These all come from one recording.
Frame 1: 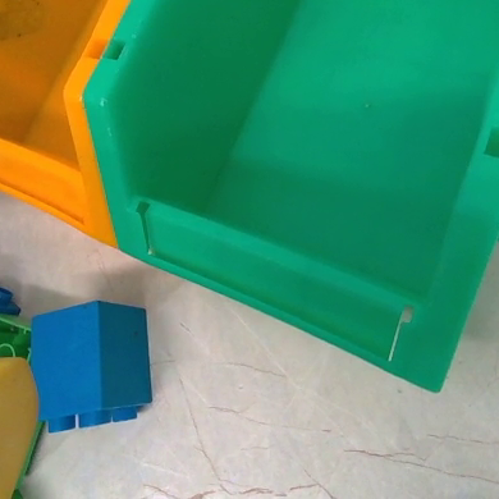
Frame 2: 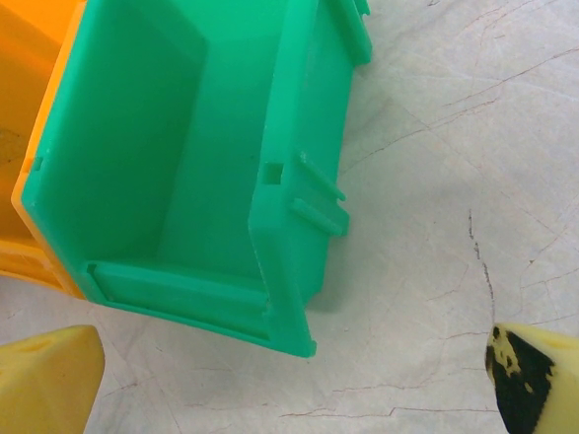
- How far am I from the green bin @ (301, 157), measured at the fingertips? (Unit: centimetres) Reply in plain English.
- I estimate 5.2 cm.
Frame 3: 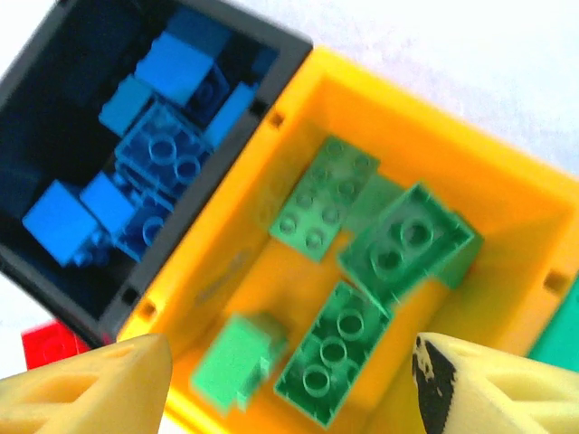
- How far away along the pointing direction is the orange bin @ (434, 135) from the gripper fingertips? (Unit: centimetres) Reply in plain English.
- Around 6.4 cm forward.
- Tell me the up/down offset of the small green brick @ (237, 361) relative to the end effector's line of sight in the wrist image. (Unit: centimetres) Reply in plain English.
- Nudge it 4.0 cm down.
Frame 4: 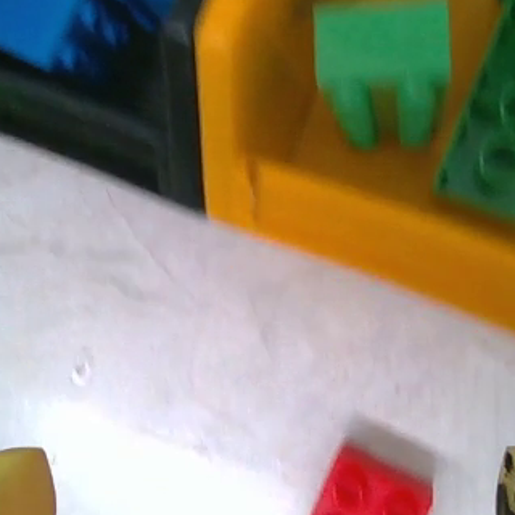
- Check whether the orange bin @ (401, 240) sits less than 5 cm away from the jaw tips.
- no
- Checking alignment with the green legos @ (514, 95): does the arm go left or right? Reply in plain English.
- Should be right.
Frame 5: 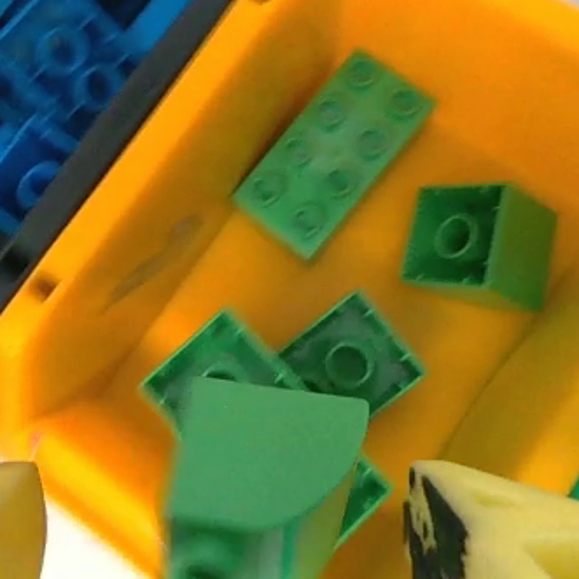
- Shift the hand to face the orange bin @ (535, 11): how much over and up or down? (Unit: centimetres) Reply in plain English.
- 7.2 cm right and 5.0 cm up.
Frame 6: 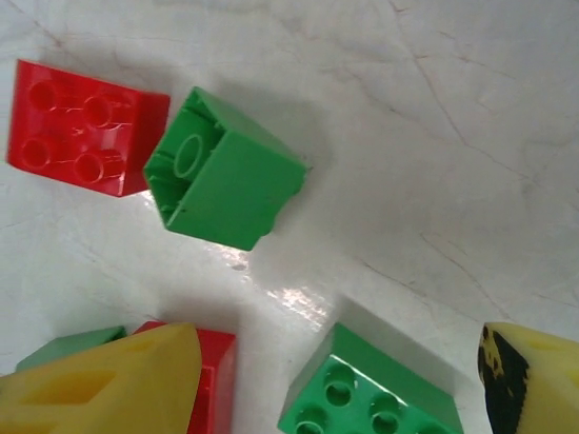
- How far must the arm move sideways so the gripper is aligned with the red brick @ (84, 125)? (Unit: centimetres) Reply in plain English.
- Something like 7.1 cm left.
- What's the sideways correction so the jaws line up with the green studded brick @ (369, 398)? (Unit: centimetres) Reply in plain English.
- Roughly 0.9 cm right for the green studded brick @ (369, 398).
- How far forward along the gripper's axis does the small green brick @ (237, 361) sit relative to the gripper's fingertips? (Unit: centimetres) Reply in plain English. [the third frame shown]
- Around 3.3 cm forward.
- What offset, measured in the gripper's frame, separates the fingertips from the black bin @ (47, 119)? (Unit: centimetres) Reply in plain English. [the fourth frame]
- You'd move 7.3 cm left, 1.7 cm up and 13.3 cm forward.
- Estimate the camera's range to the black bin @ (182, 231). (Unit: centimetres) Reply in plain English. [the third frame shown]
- I'd say 13.8 cm.
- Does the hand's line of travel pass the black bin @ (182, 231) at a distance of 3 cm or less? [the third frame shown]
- no
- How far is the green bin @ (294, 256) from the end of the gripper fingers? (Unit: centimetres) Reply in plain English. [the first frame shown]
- Approximately 6.0 cm.
